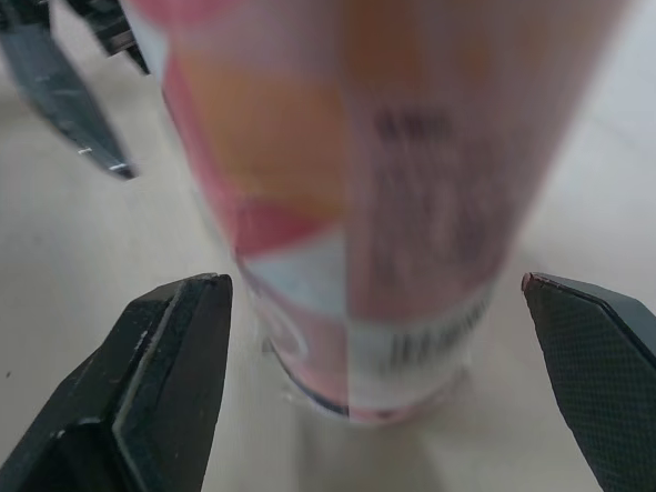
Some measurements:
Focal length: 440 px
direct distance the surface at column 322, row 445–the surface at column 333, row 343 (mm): 35
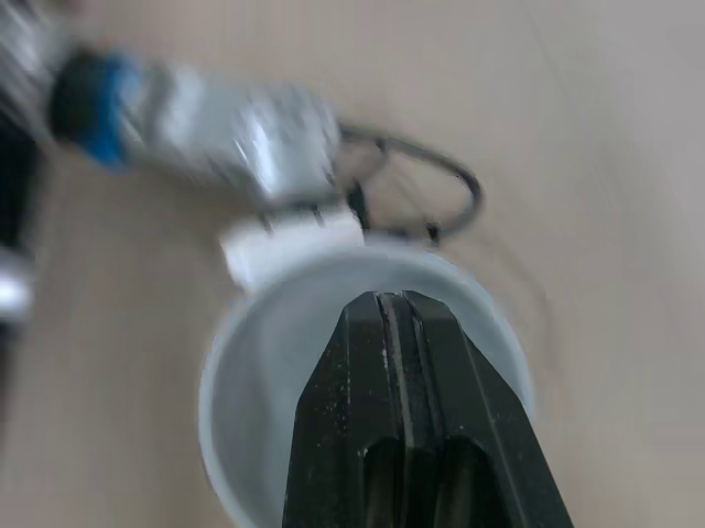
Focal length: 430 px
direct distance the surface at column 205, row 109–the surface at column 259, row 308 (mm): 164
